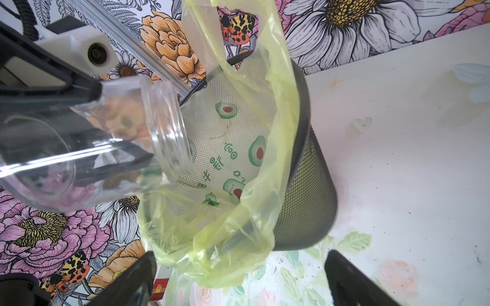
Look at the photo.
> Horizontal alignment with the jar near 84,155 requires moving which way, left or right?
left
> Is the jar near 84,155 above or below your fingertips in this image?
above
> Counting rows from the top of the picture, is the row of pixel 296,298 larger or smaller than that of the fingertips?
larger
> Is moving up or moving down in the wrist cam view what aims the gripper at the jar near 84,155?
up
